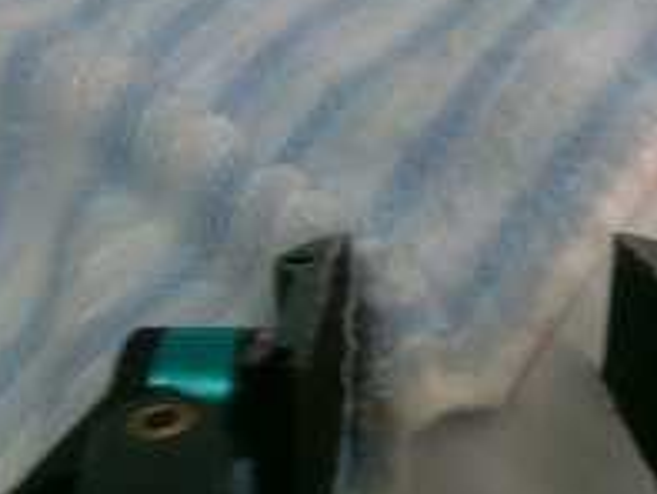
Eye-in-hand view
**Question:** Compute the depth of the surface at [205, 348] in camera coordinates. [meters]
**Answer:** 0.075 meters.

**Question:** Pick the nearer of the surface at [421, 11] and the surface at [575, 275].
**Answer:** The surface at [575, 275].

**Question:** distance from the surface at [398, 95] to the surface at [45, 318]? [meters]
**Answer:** 0.060 meters.

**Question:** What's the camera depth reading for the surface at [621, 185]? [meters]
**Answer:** 0.095 meters.

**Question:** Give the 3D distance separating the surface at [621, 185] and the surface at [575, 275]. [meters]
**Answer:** 0.015 meters.

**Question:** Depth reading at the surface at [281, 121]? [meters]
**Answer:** 0.114 meters.

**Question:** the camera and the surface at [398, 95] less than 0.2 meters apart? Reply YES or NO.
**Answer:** YES.

